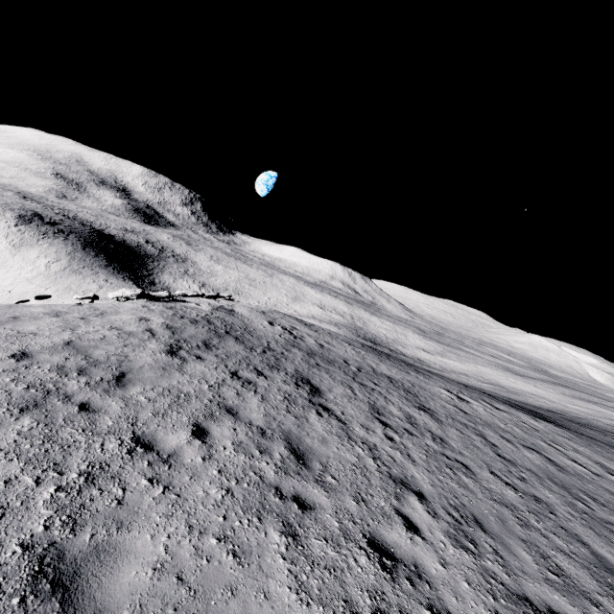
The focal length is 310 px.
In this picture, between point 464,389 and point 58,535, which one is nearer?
point 58,535

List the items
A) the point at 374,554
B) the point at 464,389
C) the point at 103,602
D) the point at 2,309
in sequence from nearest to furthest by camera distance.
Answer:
the point at 103,602
the point at 374,554
the point at 2,309
the point at 464,389

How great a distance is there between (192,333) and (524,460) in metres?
12.6

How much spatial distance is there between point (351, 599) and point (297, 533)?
0.99 m

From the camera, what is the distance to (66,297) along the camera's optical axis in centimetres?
5100

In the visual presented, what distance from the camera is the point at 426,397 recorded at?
14.2 meters

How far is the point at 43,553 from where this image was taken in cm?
310

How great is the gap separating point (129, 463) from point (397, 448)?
6306mm

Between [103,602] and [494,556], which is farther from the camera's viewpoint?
[494,556]

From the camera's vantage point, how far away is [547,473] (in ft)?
33.2

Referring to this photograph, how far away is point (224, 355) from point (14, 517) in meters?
7.17

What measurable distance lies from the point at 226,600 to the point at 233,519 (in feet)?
3.36

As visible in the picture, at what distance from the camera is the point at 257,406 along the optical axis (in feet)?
25.3

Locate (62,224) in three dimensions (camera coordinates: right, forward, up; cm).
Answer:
(-5637, 7088, 1916)

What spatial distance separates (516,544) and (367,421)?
4106mm

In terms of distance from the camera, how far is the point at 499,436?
12203 millimetres

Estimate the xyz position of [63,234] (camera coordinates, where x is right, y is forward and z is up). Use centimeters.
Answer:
(-5253, 6631, 1565)

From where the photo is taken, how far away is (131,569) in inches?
127

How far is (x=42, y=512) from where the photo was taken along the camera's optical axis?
3479mm

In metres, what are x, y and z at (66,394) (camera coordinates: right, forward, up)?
(-4.41, 5.63, -1.61)

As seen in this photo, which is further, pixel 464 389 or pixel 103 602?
pixel 464 389

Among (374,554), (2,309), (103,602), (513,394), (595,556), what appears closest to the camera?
(103,602)

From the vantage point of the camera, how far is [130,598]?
2.99 metres
